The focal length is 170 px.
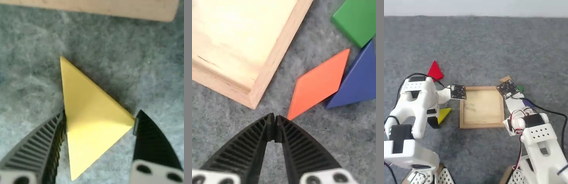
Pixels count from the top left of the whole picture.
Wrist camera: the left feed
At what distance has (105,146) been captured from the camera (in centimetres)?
12.3

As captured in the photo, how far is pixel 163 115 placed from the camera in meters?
0.129

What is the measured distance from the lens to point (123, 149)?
0.137 metres

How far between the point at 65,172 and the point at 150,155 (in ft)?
0.273

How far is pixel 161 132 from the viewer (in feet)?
0.321

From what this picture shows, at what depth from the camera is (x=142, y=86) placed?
0.378 ft

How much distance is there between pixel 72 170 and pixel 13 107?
66mm

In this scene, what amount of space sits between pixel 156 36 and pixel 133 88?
33mm

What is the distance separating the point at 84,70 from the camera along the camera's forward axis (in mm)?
103

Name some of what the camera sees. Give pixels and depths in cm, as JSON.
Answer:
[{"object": "bare square wooden tray", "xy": [78, 7], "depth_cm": 8.1}]

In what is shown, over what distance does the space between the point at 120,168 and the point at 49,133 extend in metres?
0.080

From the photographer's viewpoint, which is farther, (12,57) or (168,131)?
(168,131)

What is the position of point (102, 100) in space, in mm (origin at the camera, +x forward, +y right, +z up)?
(108, 6, -6)

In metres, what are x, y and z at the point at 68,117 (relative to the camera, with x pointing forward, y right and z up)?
(0.112, -0.015, -0.017)

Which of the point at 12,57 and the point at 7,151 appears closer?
the point at 12,57

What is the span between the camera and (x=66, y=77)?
0.100 m

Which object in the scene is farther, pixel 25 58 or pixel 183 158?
pixel 183 158

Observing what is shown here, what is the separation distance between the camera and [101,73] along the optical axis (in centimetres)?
10.6
